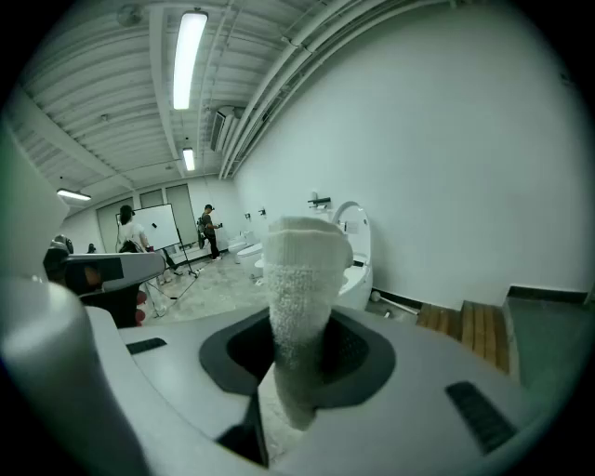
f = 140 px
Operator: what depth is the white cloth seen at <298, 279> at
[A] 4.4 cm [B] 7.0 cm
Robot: [B]
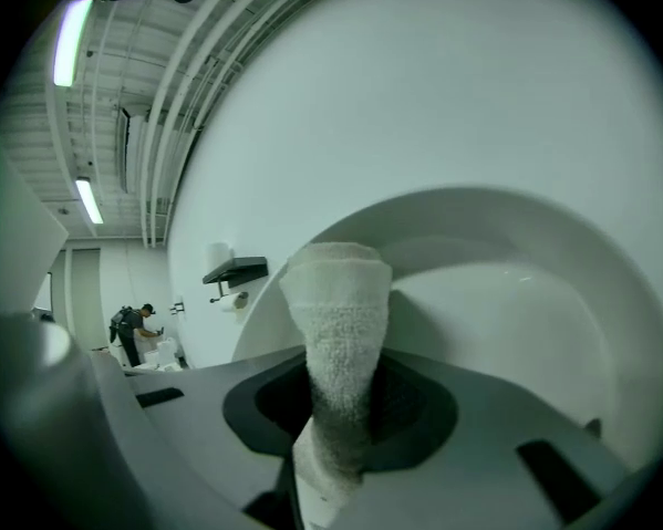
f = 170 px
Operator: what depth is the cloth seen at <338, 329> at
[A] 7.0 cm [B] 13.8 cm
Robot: [A]
